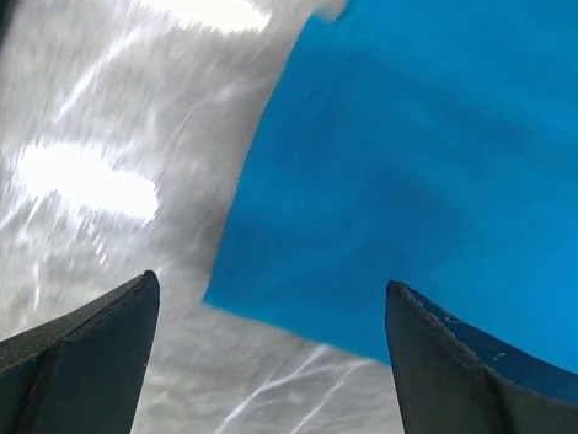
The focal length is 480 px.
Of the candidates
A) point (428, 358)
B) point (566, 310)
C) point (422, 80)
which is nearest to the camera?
point (428, 358)

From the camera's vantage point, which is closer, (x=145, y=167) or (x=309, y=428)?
(x=145, y=167)

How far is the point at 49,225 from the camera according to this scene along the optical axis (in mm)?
191

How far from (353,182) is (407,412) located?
98mm

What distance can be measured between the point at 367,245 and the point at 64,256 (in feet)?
0.41

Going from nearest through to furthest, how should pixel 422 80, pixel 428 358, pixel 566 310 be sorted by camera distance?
pixel 428 358, pixel 422 80, pixel 566 310

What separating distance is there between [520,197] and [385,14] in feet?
0.31

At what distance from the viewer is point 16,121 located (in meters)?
0.18

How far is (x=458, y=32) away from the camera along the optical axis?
0.592 ft

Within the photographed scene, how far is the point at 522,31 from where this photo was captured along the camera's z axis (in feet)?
0.60

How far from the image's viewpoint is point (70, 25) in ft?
0.56

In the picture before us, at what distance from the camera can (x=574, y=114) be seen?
7.60 inches

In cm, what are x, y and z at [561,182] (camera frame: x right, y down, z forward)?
(11.4, -1.4, 20.1)

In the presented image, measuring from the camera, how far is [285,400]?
0.742ft

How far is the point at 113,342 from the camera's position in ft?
0.37

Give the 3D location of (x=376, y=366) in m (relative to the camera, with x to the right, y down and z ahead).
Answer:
(0.041, 0.071, 0.225)

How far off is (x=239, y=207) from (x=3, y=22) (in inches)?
4.15

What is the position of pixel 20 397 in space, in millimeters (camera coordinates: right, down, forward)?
(-42, 28, 74)

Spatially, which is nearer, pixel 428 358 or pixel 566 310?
pixel 428 358

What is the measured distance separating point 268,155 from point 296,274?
52mm

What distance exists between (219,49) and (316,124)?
0.04m

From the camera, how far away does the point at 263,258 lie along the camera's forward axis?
0.20m
